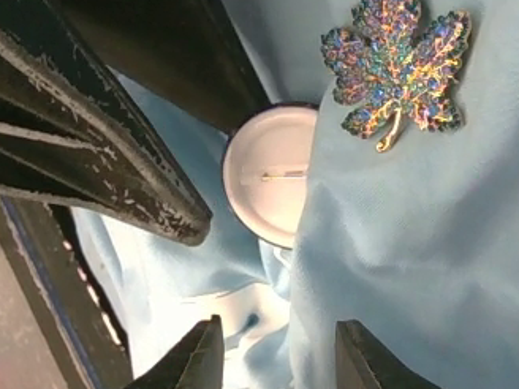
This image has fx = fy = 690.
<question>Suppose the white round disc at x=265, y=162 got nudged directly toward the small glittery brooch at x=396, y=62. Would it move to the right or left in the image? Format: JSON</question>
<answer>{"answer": "right"}</answer>
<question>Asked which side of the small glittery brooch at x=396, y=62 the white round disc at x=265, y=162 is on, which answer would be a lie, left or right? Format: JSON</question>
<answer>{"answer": "right"}</answer>
